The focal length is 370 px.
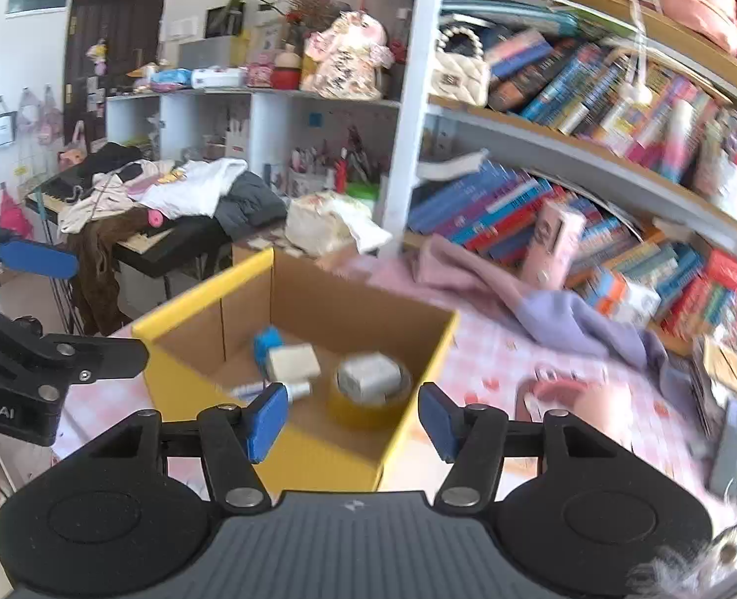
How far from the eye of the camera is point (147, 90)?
0.855 metres

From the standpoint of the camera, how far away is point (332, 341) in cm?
45.7

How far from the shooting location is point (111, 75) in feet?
4.021

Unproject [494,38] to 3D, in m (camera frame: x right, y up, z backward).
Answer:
(0.228, 0.462, -0.503)

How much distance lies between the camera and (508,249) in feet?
2.274

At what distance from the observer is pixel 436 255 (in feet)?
2.044

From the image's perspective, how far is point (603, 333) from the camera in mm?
535

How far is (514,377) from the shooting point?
18.91 inches

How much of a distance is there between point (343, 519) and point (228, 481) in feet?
0.077

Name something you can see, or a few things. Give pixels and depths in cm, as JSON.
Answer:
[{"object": "white block", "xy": [367, 377], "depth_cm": 36.2}, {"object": "pink-purple cloth", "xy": [493, 290], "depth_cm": 59.0}, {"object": "small white tube", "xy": [298, 389], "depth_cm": 37.4}, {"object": "cream block", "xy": [293, 362], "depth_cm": 39.1}, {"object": "yellow-sided cardboard box", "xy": [202, 293], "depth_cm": 33.9}, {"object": "pink toy", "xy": [607, 409], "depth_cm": 35.2}]

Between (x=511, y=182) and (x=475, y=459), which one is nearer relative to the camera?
(x=475, y=459)

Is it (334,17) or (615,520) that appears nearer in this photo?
(615,520)

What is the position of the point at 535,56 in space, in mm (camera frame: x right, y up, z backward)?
(308, 439, -507)

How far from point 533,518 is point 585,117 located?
2.333ft

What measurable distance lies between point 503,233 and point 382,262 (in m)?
0.249

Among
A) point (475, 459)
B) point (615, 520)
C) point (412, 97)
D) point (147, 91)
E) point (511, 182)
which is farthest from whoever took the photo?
point (147, 91)

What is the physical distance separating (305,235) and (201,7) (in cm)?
115.2

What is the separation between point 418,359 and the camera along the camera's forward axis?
1.335 ft
